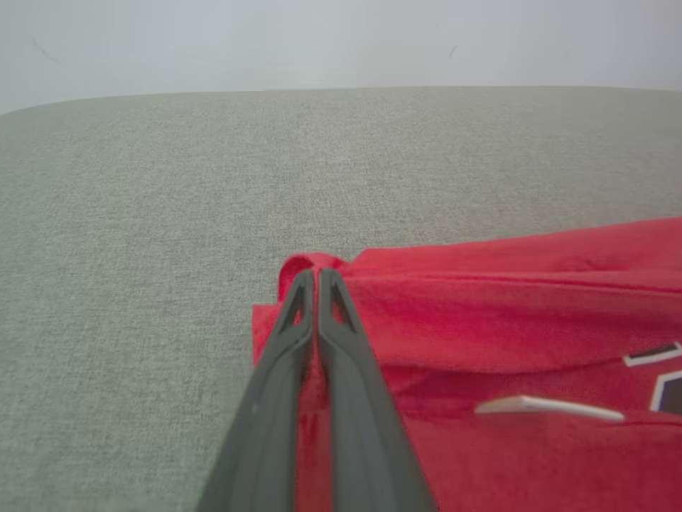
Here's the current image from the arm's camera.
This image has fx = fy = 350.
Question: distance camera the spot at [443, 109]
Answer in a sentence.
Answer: The depth is 0.308 metres.

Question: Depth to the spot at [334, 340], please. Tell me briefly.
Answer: Maybe 0.080 metres.

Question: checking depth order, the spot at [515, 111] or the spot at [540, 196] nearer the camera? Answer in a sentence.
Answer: The spot at [540, 196] is closest.

